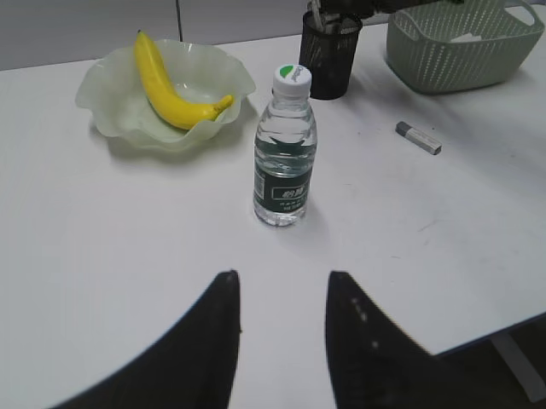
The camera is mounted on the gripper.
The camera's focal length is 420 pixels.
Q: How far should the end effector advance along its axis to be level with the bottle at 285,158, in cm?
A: About 26.2 cm along the axis.
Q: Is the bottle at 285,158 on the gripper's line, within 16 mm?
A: nope
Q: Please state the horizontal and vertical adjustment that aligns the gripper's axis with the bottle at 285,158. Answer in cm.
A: It's 0.7 cm right and 3.7 cm down.
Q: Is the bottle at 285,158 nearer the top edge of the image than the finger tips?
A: Yep.
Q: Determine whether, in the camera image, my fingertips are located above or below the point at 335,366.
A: In the camera image, the fingertips are above the point at 335,366.
